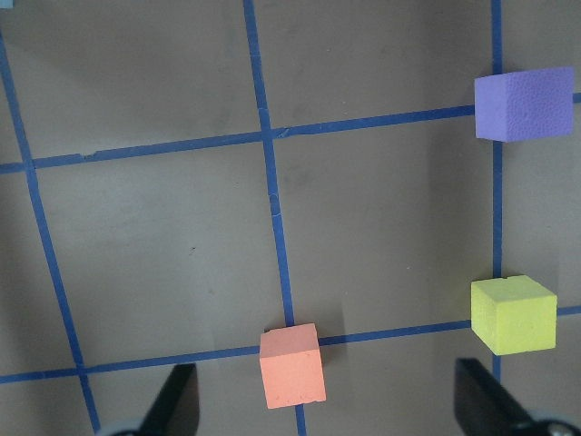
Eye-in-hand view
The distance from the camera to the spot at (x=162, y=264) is 0.456 m.
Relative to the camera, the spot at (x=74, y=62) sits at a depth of 0.405 m.
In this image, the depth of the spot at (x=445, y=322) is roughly 0.483 m.
